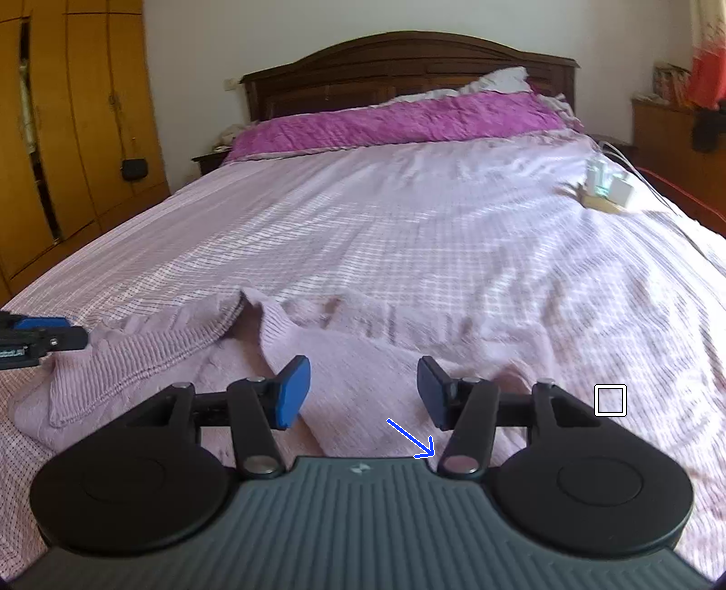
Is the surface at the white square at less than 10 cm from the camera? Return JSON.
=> {"answer": false}
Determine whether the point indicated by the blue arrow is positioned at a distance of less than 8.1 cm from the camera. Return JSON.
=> {"answer": false}
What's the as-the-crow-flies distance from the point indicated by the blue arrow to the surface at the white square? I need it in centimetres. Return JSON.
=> {"answer_cm": 15.1}
